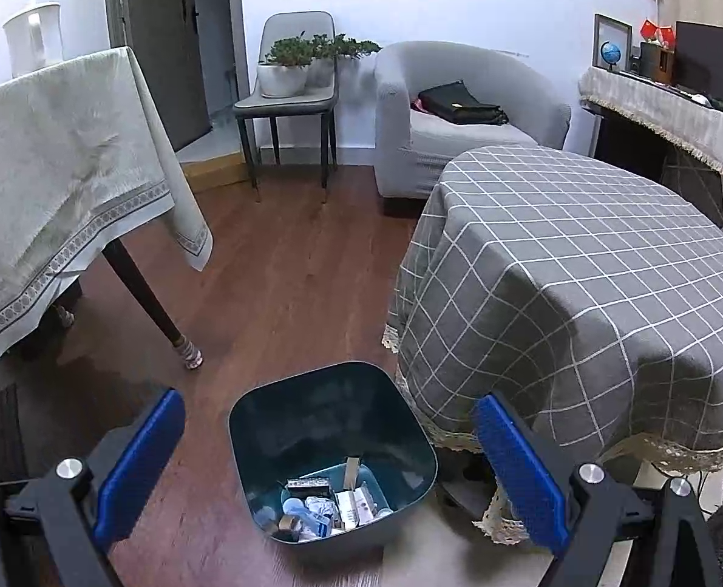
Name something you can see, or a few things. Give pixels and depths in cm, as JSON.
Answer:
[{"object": "grey checked cloth", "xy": [574, 275], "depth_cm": 27.5}, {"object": "dark teal trash bin", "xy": [395, 516], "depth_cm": 35.2}, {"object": "wood floor", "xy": [271, 280], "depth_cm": 112.4}]

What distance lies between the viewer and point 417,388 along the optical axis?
42.2 cm

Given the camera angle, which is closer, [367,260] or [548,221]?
[548,221]

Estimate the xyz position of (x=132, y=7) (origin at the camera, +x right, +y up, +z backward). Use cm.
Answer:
(-135.1, 176.1, -143.7)

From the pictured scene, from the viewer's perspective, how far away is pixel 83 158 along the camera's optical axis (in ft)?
1.234

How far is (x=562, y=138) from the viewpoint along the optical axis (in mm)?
1108

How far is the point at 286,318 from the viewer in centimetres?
99.5

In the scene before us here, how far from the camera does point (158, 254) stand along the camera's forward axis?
124.4 cm

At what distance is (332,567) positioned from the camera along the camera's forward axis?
0.511 metres

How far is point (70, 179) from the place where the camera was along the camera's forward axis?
0.360 metres

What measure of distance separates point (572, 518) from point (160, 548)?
2.396 ft

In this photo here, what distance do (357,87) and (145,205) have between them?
1468mm

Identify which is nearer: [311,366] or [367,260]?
[311,366]

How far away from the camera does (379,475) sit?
24.81 inches

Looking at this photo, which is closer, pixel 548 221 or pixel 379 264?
pixel 548 221

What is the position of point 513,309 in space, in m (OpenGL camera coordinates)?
(0.128, -0.014, -0.296)

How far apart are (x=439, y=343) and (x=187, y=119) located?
9.102 feet

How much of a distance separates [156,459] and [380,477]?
2.048 feet
